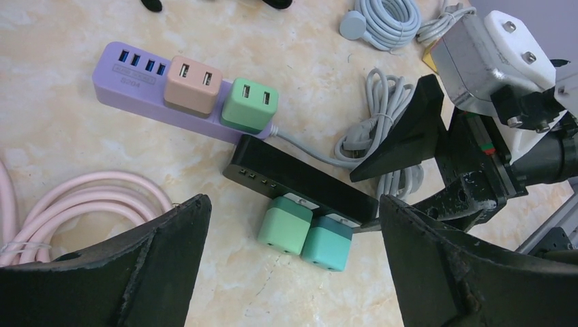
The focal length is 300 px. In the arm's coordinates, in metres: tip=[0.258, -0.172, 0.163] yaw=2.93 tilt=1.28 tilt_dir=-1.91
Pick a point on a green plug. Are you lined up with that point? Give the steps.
Green plug: pixel (249, 108)
Where the gripper would land if lowered vertically: (230, 238)
Gap right in the picture: about -0.008 m, ignoring height (the point only appears right of the landing spot because of the viewpoint)
Gap up in the picture: about 0.095 m
Picture right, in the arm's axes = (cos(yaw), sin(yaw)) = (cos(2.93), sin(2.93)) = (-0.978, 0.210)
Picture up, in the arm's axes = (-sin(yaw), cos(yaw)) = (-0.210, -0.978)
Move = gap right * picture right + gap up * picture up = -0.008 * (-0.978, 0.210) + 0.095 * (-0.210, -0.978) = (-0.012, -0.095) m
Target = tip + move = (0.258, -0.172) + (-0.012, -0.095) = (0.246, -0.267) m
Distance to move = sqrt((-0.012)^2 + (-0.095)^2) = 0.096 m
Lined up (within 0.02 m)? 0.096 >= 0.02, so no
